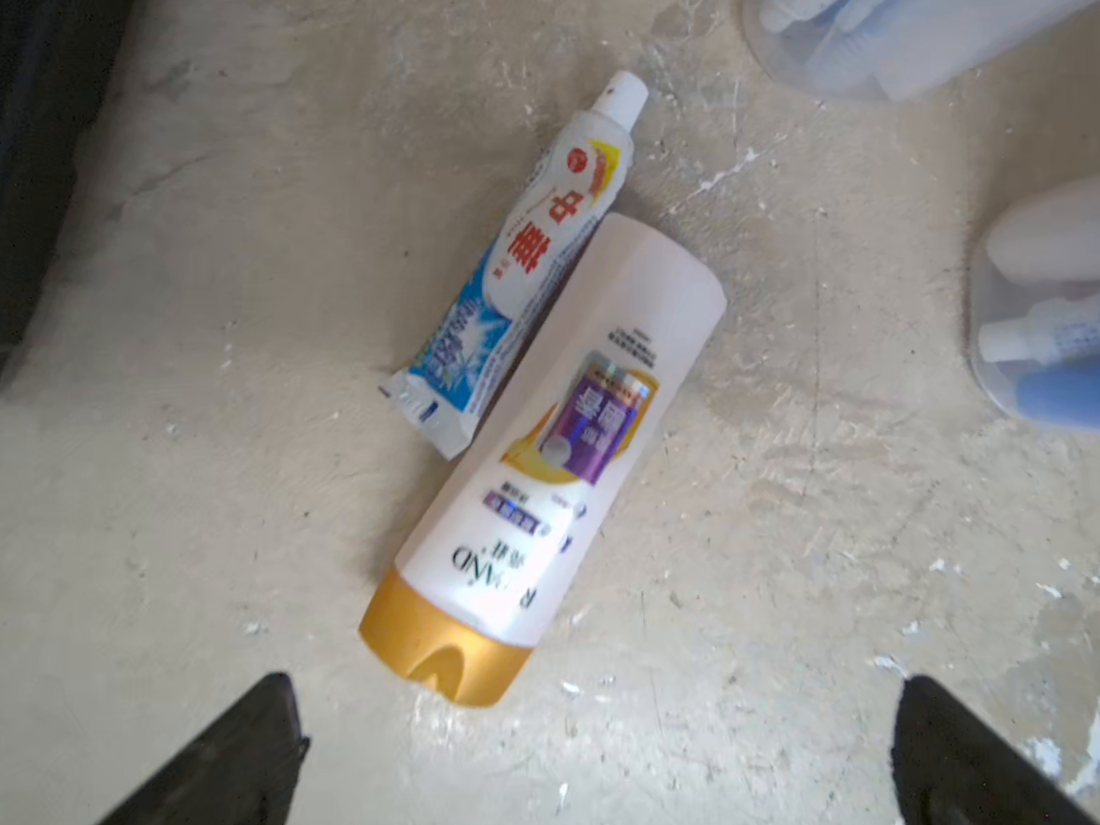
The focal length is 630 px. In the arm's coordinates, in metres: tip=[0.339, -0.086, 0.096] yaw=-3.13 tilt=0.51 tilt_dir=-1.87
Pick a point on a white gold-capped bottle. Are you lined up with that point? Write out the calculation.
White gold-capped bottle: at (560, 446)
Going straight down, the gripper lands at: (554, 580)
Gap right in the picture ~ 0.001 m
Gap up in the picture ~ 0.031 m
Picture right, in the arm's axes = (cos(yaw), sin(yaw)) = (cos(-3.13), sin(-3.13)) = (-1.000, -0.012)
Picture up, in the arm's axes = (-sin(yaw), cos(yaw)) = (0.012, -1.000)
Move = gap right * picture right + gap up * picture up = 0.001 * (-1.000, -0.012) + 0.031 * (0.012, -1.000) = (-0.001, -0.031) m
Target = tip + move = (0.339, -0.086) + (-0.001, -0.031) = (0.338, -0.117) m
Length of the move = sqrt((-0.001)**2 + (-0.031)**2) = 0.031 m
Lined up (within 0.02 m)? 0.031 >= 0.02, so no
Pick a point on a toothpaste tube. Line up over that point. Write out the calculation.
Toothpaste tube: at (531, 252)
Going straight down, the gripper lands at: (554, 580)
Gap right in the picture ~ -0.005 m
Gap up in the picture ~ 0.076 m
Picture right, in the arm's axes = (cos(yaw), sin(yaw)) = (cos(-3.13), sin(-3.13)) = (-1.000, -0.012)
Picture up, in the arm's axes = (-sin(yaw), cos(yaw)) = (0.012, -1.000)
Move = gap right * picture right + gap up * picture up = -0.005 * (-1.000, -0.012) + 0.076 * (0.012, -1.000) = (0.006, -0.076) m
Target = tip + move = (0.339, -0.086) + (0.006, -0.076) = (0.345, -0.162) m
Length of the move = sqrt(0.006**2 + (-0.076)**2) = 0.076 m
Lined up before the move (within 0.02 m)? 0.076 >= 0.02, so no
